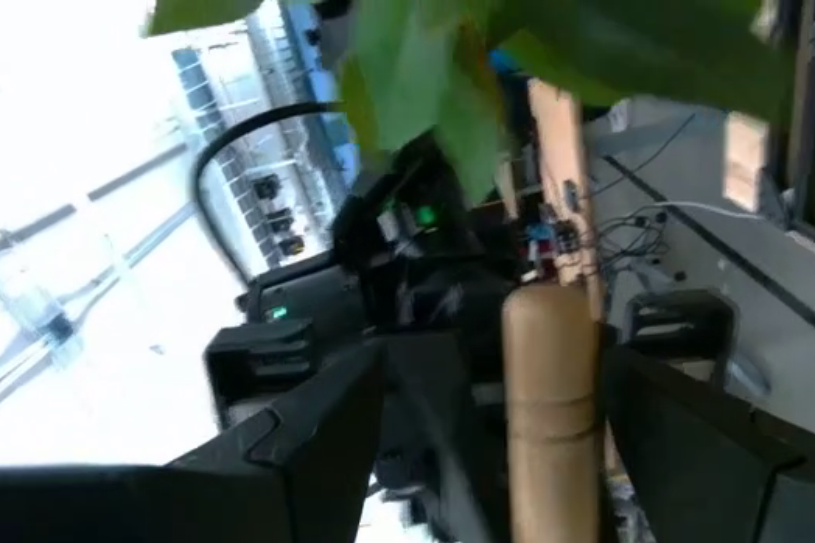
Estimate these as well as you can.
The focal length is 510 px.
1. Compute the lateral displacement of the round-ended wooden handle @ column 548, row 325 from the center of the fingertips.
8 mm right
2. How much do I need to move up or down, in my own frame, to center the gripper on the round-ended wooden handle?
17 mm up
